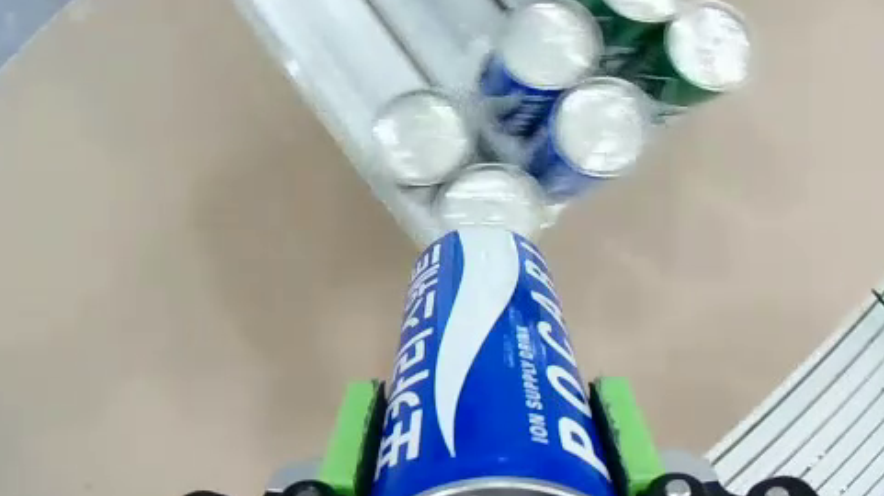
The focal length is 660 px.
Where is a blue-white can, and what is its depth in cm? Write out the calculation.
Location: (592, 140)
Opposite edges: (567, 92), (609, 176)
Size in the image = sqrt((609 - 567)^2 + (176 - 92)^2) = 94 px
Physical size ≈ 4.7 cm
Distance = focal length * physical size / size in the image = 660 * 4.7 / 94 = 33.0 cm
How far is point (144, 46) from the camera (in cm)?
44.9
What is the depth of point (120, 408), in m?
0.43
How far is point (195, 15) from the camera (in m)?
0.45
